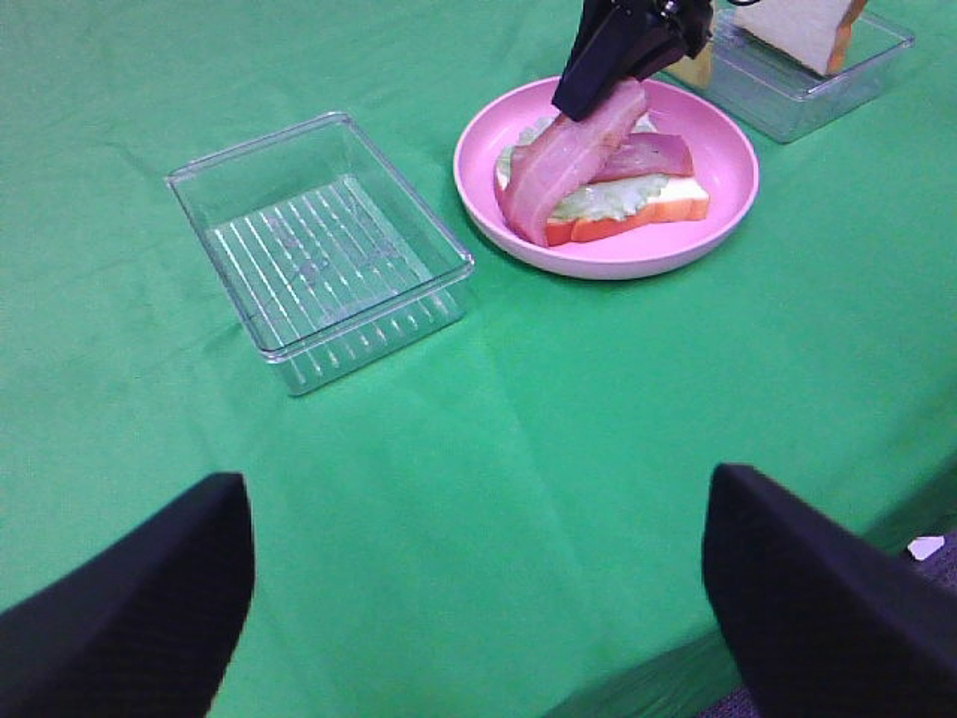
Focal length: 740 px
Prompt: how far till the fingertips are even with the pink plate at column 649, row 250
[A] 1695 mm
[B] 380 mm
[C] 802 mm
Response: B

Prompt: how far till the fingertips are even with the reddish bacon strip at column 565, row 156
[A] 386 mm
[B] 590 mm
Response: A

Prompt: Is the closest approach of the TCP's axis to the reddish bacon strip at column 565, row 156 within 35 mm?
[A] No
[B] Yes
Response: A

